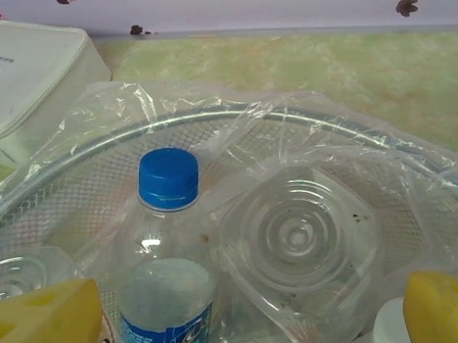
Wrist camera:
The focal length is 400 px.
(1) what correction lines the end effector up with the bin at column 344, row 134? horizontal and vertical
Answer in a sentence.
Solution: Shift it 42 mm right and 1 mm up.
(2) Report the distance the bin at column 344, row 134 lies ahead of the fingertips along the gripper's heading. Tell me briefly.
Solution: Around 91 mm forward.
